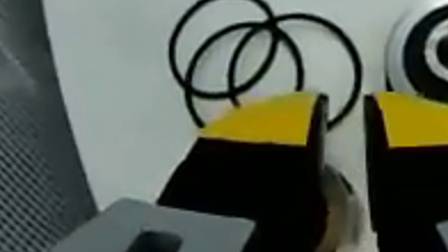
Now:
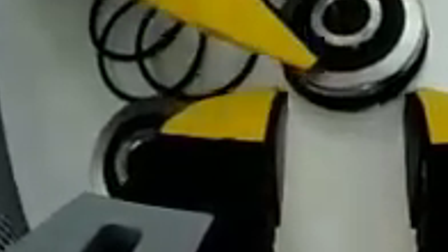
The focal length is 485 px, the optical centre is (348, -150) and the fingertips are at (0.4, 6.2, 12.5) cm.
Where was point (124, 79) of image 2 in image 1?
[213, 112]
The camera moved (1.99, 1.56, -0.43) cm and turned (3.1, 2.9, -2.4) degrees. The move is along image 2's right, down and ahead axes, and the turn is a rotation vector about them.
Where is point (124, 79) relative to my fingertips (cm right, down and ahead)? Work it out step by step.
Match in image 1: (213, 112)
Lens distortion: large, but it has little effect on this depth
Corrected for the turn = (213, 112) rotated by (-3.1, -2.9, 2.4) degrees = (169, 145)
Shift in y = 145 - 79 = 66 px
Pixels from centre = 145 - (-150) = 295 px
Depth = (focal length · move down - pixels from centre · move ahead) / shift = (485 · 1.56 - 295 · (-0.43)) / 66 = (756.6 - (-126.85)) / 66 = 883.45 / 66 = 13.4 cm
Right of the camera ≈ -7.3 cm
Down from the camera ≈ 7.5 cm
Offset = (right, down, depth) - fingertips = (-7.3, 7.5, 13.4) - (0.4, 6.2, 12.5) = (-7.7, 1.3, 0.9) cm
Between the fingers? no
